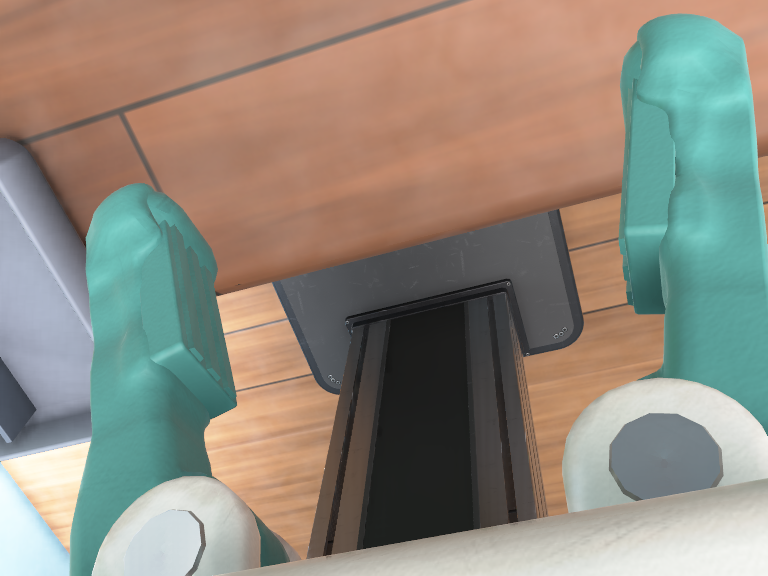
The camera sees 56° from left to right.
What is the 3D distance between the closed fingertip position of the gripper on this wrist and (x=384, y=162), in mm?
155

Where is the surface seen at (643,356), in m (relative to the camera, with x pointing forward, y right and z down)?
(1.314, 0.472, 0.125)

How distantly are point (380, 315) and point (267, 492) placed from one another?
719 millimetres

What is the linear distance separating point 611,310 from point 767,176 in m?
0.325

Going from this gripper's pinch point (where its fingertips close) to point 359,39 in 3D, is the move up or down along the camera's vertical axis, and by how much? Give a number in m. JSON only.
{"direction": "up", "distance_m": 0.065}

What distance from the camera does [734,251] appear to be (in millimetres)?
78

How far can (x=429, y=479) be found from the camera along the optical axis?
2.328 feet

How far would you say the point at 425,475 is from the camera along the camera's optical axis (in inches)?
28.19

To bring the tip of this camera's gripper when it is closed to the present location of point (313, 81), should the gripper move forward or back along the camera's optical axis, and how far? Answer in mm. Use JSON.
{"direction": "forward", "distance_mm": 139}

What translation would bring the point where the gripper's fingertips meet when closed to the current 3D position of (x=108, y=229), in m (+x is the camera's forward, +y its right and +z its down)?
(-0.007, -0.046, 0.013)

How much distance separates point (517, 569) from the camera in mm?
47

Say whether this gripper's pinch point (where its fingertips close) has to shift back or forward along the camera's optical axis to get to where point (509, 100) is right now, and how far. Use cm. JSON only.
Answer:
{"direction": "forward", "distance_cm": 13.8}

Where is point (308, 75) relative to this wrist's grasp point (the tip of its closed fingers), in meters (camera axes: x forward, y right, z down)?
(0.138, -0.029, -0.054)

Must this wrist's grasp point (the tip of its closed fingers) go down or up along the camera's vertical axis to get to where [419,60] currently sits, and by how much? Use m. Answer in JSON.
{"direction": "up", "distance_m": 0.058}

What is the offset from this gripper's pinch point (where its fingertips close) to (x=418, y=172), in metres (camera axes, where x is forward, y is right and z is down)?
(0.154, 0.011, -0.022)

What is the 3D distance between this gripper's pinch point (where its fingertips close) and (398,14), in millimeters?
145

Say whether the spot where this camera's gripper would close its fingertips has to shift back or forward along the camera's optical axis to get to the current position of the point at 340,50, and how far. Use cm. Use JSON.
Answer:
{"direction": "forward", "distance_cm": 13.3}

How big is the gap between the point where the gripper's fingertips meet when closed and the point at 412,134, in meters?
0.151

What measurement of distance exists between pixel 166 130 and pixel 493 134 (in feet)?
0.403

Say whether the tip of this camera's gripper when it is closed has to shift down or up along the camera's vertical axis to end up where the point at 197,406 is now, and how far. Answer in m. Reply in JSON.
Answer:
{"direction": "down", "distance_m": 0.039}
